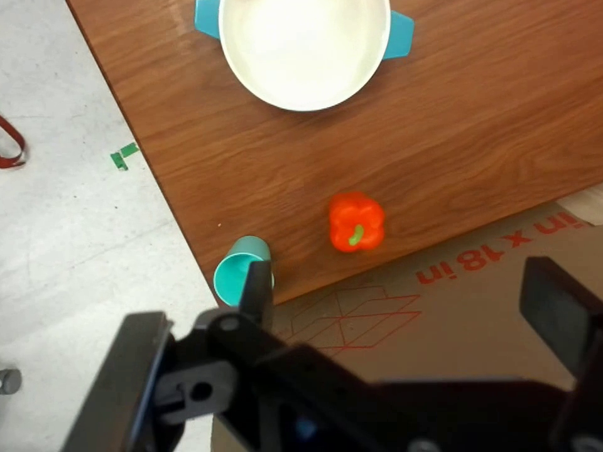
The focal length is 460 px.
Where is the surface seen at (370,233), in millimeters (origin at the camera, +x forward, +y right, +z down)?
(370, 56, 6)

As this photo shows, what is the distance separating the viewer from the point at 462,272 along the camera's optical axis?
1.349ft

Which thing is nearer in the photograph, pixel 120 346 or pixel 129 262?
pixel 120 346

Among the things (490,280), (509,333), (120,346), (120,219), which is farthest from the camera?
(120,219)

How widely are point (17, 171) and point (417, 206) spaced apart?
1079 millimetres

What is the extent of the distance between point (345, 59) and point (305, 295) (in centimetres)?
23.0

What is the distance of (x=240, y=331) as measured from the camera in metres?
0.112

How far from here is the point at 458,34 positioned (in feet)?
1.280

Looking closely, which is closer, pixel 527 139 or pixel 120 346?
pixel 120 346

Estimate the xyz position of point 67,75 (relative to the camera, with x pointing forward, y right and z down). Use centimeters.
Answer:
(109.6, -54.4, -35.2)

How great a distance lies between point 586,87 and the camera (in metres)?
0.401

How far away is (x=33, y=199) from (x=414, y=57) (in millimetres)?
1084

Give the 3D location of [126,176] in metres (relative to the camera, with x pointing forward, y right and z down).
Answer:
(1.151, -0.430, -0.123)

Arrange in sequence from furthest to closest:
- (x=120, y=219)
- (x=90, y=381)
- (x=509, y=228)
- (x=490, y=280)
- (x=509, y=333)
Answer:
(x=90, y=381) > (x=120, y=219) > (x=509, y=228) > (x=490, y=280) > (x=509, y=333)

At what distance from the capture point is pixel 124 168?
3.764 ft

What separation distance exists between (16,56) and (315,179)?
1.001 meters

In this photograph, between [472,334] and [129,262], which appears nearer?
[472,334]

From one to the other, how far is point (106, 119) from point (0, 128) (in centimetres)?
24.8

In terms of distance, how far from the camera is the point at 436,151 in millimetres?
418

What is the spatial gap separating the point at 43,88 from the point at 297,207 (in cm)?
94.9

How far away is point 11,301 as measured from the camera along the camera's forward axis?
122.9 centimetres

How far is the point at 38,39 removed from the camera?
107.6 cm

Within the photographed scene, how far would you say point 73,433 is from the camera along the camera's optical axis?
0.268 ft
